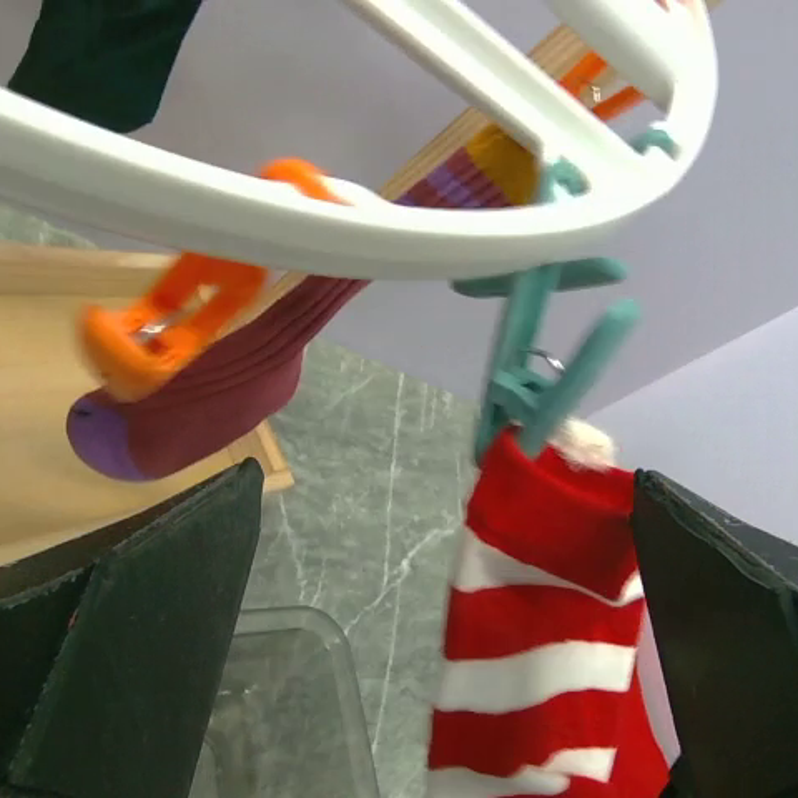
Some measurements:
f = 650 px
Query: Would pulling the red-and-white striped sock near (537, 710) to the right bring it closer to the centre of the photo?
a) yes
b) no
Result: b
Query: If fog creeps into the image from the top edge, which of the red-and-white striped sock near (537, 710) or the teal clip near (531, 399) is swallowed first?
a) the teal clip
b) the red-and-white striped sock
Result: a
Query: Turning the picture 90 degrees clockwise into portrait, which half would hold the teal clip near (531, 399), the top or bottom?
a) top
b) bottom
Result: b
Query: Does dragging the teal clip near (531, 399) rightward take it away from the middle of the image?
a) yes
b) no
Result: a
